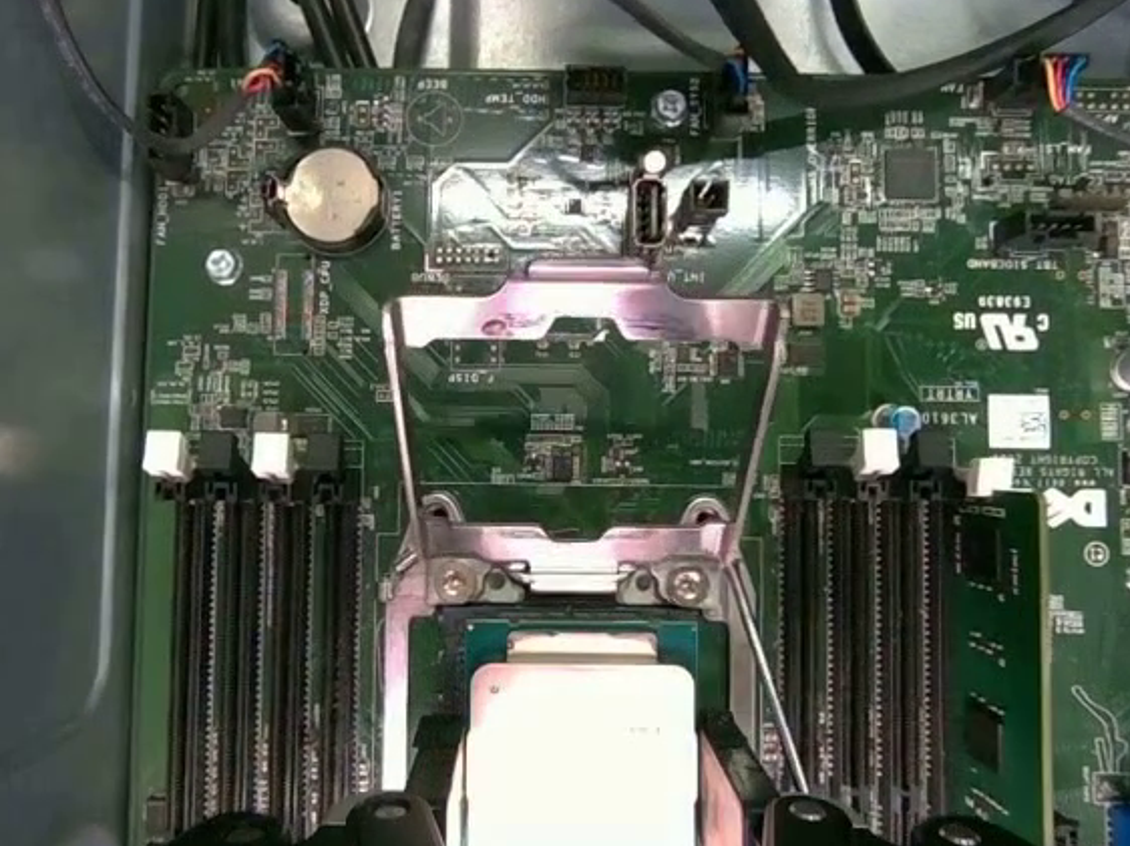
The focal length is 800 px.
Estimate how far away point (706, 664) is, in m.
0.16
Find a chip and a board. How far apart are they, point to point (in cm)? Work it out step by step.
Chip: pixel (911, 175), depth ≈ 17.0 cm
Board: pixel (863, 220), depth ≈ 17.0 cm
Offset across the image ≈ 1.4 cm
Depth offset = 17.0 - 17.0 = 0.0 cm
Distance = sqrt(offset across the image^2 + depth offset^2) = sqrt(1.4^2 + 0.0^2) = 1.4 cm
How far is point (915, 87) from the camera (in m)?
0.16
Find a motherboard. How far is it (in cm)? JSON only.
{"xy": [451, 234], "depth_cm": 17.0}
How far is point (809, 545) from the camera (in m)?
0.16
